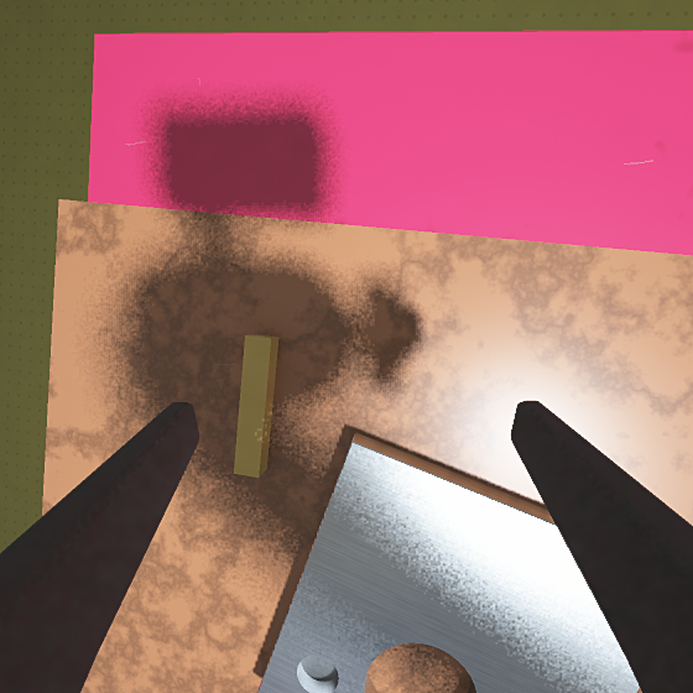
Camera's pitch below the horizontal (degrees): 81
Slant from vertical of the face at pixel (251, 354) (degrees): 90
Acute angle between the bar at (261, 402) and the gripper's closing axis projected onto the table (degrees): 84
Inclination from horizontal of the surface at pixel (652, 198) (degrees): 0
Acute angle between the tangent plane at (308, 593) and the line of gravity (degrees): 90
